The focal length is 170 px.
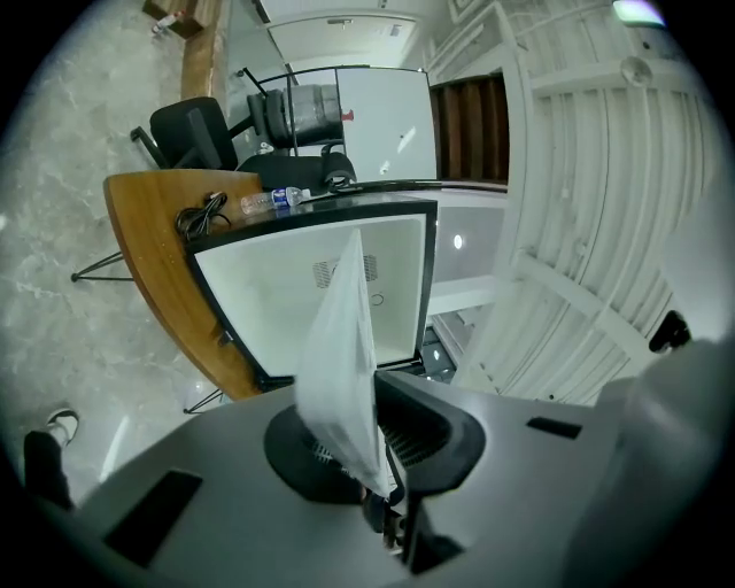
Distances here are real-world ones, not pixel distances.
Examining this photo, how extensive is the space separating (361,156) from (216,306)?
1594 millimetres

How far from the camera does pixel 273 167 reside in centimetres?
74.8

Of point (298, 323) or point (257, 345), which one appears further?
point (298, 323)

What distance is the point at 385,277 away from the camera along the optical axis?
1.727ft

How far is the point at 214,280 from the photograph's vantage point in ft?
0.893

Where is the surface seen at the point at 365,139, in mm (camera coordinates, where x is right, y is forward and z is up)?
(-28, 1220, 1321)

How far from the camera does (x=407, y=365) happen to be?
0.437 m

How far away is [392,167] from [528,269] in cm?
156.7

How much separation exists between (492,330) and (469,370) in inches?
33.65

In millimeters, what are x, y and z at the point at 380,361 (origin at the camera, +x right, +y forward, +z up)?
(31, 447, -189)

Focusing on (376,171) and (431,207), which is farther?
(376,171)

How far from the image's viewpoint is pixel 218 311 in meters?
0.302

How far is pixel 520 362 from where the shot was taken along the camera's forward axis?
152.7 cm

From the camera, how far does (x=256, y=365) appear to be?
397mm

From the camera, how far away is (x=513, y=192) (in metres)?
1.149

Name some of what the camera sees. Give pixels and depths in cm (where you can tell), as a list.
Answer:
- fridge (311,293): 52.2 cm
- white cloth (341,357)

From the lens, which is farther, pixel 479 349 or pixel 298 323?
pixel 479 349

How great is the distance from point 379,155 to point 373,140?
145mm
